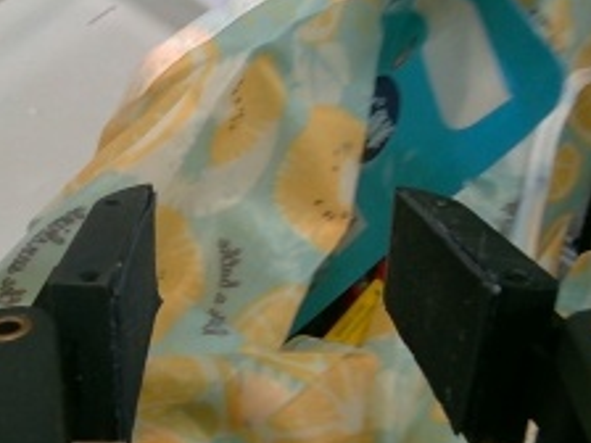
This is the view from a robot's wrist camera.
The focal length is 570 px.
The scene depth at the surface at 399,130 is 19.7 cm.
Going straight from the surface at 441,46 to the surface at 399,130 covers 2.9 cm.
A straight line from the surface at 375,48 to the surface at 19,83 would be 30.4 cm long.
